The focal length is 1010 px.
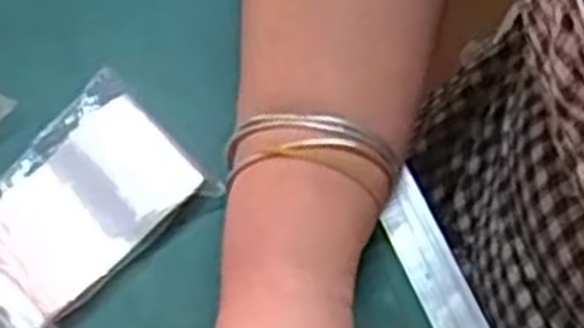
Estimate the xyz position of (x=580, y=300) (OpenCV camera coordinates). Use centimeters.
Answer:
(11.4, 5.4, 40.3)

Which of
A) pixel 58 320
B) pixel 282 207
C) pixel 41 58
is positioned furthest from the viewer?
pixel 41 58

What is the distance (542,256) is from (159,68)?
0.18m

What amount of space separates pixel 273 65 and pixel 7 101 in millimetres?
120

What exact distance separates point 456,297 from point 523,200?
5.7 centimetres

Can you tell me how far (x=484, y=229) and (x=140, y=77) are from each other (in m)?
0.18

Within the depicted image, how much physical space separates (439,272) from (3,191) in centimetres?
17.9

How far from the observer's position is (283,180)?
14.11 inches

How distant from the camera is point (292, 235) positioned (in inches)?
13.66

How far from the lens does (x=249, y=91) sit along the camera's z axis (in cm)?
38.3

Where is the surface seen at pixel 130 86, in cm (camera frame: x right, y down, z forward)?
(-6.8, -3.2, 42.3)

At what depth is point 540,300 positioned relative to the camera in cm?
43.8

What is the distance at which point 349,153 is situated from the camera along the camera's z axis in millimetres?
364

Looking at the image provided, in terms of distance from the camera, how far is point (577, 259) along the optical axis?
40.0cm

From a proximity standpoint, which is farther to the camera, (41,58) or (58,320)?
(41,58)

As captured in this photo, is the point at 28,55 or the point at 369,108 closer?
the point at 369,108

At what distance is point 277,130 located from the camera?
0.37 m

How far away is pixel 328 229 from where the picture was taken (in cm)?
35.0

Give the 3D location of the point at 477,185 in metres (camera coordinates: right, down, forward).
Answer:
(0.094, 0.011, 0.515)

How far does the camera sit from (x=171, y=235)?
0.41 metres

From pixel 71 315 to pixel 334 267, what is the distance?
113 mm

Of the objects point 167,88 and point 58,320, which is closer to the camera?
point 58,320

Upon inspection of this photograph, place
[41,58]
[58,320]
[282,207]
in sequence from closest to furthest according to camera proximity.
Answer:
[282,207]
[58,320]
[41,58]
